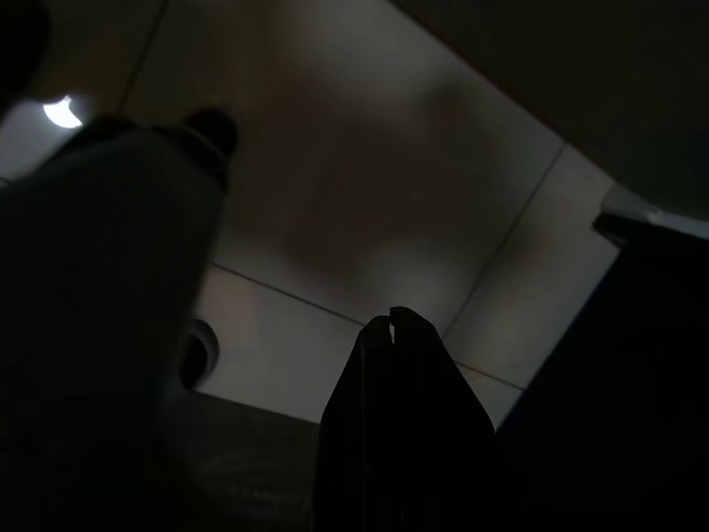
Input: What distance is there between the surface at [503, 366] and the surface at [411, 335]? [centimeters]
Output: 75.9 cm
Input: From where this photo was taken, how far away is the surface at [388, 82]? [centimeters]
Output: 56.4 cm
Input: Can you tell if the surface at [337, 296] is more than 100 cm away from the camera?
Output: no
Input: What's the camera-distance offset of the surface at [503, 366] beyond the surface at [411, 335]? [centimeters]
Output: 69.4 cm
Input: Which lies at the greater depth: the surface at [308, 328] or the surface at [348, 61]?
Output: the surface at [308, 328]
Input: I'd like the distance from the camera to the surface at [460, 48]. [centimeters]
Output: 52.6 cm
